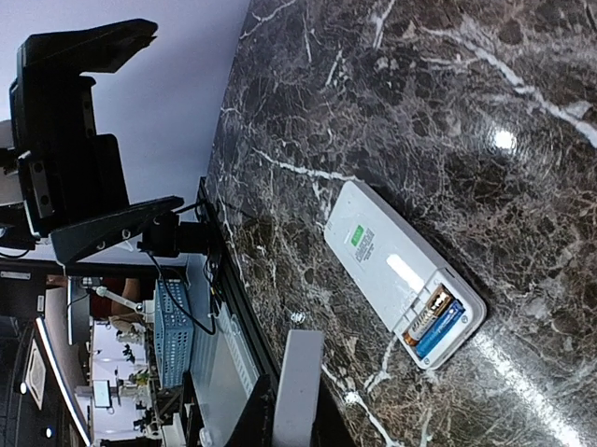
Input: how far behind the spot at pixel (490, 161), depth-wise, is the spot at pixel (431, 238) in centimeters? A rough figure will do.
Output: 4 cm.
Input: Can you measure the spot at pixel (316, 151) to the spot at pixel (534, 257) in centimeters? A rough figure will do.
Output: 22 cm.
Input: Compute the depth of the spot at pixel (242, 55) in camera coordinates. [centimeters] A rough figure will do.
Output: 56 cm.
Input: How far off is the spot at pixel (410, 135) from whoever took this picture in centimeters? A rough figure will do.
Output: 20 cm.
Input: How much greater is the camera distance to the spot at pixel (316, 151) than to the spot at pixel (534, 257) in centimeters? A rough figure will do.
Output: 18 cm.
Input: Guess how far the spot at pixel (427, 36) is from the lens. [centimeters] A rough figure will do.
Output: 18 cm.
